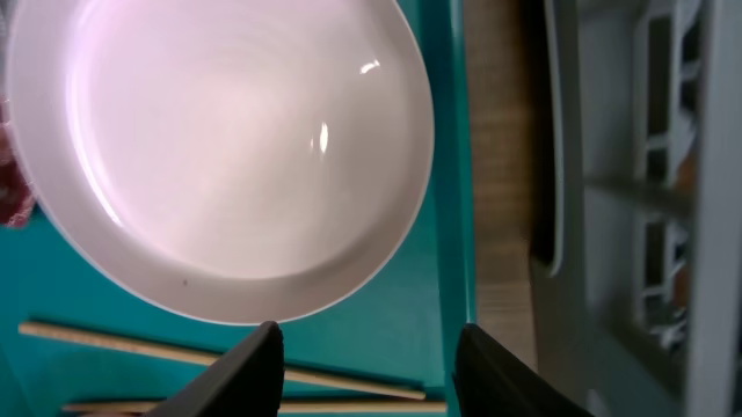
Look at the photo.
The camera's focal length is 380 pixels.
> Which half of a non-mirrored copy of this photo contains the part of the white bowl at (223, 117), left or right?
left
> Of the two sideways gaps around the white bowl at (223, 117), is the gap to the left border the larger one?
no
